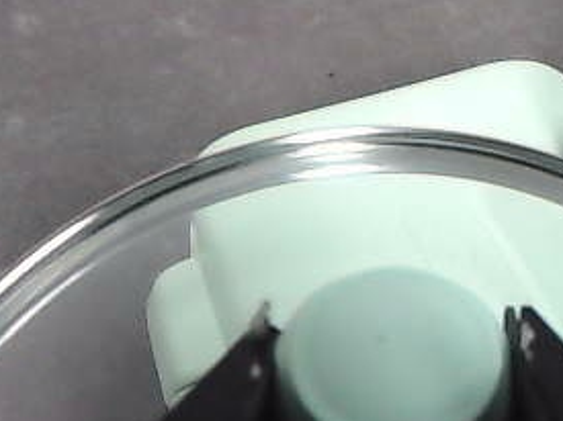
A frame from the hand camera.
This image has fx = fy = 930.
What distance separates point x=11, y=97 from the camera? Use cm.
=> Somewhere near 48.6 cm.
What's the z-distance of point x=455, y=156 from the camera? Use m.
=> Maybe 0.186 m.
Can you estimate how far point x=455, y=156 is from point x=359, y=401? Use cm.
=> ~8.9 cm
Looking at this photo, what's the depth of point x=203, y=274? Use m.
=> Looks like 0.183 m.
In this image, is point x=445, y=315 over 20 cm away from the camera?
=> No.
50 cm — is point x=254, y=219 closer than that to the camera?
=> Yes.
